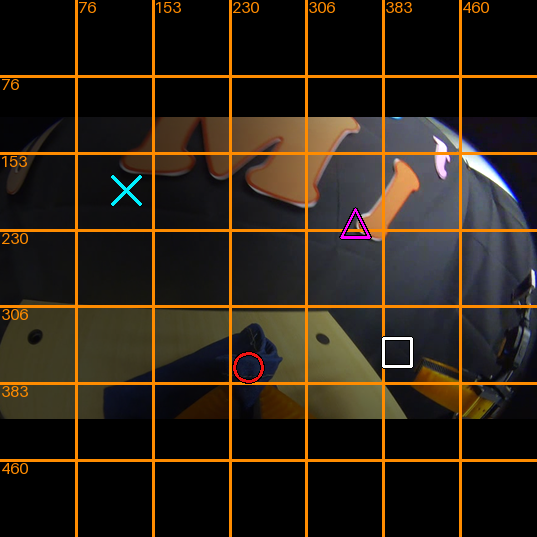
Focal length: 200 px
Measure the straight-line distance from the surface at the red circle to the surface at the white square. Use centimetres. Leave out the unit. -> 98.8
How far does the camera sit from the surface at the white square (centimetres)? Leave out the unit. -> 73.0
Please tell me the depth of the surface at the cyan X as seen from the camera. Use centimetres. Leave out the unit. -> 24.7
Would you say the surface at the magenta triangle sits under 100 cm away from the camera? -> yes
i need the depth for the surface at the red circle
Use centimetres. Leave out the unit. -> 10.2
